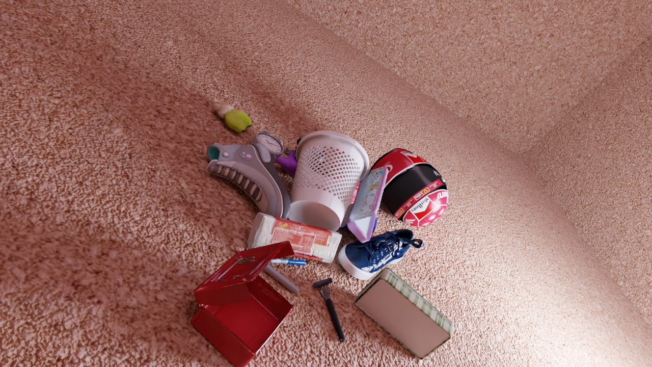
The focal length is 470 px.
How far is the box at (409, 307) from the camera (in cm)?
105.1
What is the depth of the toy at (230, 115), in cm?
132.4
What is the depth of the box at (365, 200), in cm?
120.5
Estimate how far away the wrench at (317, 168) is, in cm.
134.7
